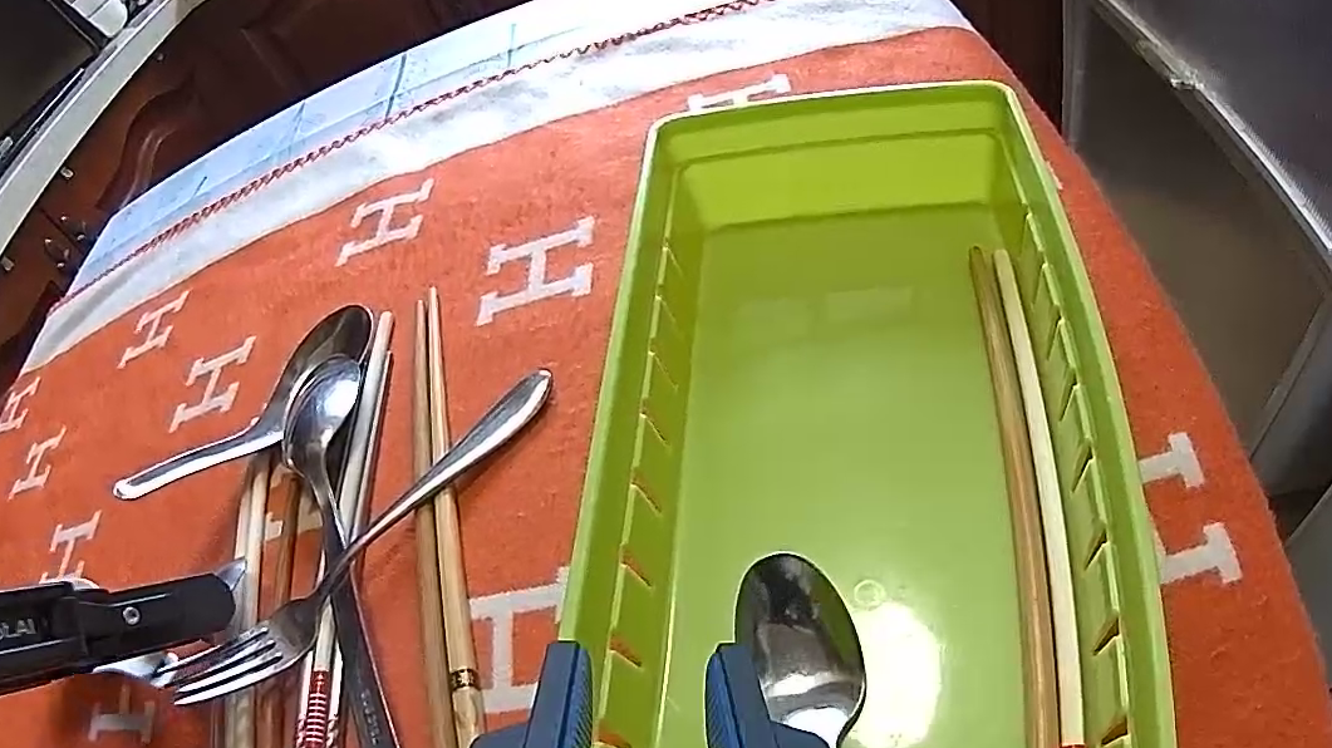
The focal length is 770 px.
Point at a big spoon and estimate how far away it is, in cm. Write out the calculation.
Pixel: (802, 638)
Opposite edges: (762, 560), (843, 738)
Apparent size = sqrt((843 - 762)**2 + (738 - 560)**2) = 196 px
Physical size ~ 4.6 cm
Distance from the camera = focal length * physical size / apparent size = 770 * 4.6 / 196 = 18.1 cm
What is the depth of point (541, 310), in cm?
27.5
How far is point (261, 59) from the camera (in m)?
0.837
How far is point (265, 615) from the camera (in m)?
0.246
